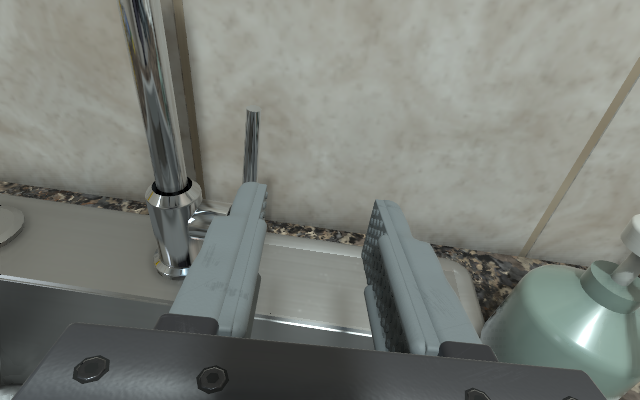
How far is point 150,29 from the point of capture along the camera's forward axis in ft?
0.690

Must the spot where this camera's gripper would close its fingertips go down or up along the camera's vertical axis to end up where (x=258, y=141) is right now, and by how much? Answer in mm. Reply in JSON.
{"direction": "up", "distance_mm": 49}

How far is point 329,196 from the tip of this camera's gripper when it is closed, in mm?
214

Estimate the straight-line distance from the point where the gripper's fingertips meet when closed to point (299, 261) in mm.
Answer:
200

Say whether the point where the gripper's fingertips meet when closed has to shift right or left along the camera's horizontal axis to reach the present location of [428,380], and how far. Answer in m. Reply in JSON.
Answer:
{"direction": "right", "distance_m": 0.020}

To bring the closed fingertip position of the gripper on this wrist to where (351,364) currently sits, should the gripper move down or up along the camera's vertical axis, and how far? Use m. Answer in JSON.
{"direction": "down", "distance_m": 0.019}

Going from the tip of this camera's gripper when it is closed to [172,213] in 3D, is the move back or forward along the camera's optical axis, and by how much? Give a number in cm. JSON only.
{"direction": "forward", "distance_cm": 12.5}

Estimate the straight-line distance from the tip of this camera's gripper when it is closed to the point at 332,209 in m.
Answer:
0.224

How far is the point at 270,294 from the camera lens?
1.029ft

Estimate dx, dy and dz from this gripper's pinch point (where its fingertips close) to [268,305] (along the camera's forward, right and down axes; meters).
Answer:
(0.151, -0.041, 0.079)

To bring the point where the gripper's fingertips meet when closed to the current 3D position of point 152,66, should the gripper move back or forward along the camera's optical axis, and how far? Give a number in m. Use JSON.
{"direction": "forward", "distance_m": 0.068}

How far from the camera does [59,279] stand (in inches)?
12.02

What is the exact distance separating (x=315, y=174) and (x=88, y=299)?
22.2 cm

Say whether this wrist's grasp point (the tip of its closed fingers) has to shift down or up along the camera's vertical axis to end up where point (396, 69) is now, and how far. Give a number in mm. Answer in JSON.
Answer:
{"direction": "up", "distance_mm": 110}

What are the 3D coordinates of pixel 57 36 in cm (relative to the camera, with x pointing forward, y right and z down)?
(30.0, -21.4, -13.4)

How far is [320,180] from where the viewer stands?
1.170ft

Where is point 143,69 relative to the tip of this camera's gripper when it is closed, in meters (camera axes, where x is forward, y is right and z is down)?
(0.068, -0.105, -0.087)

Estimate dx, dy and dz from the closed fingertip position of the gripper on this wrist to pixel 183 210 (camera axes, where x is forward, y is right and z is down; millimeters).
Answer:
(128, -103, -1)

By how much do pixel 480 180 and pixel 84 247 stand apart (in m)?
0.368

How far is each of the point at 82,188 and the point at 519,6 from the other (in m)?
0.437
